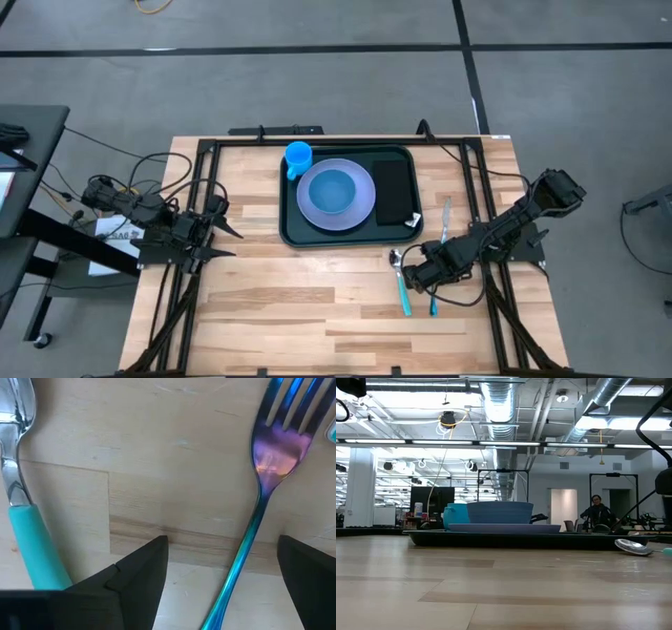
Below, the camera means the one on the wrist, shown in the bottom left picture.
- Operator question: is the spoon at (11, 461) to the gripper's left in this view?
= yes
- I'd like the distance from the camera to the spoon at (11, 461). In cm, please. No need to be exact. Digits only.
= 9
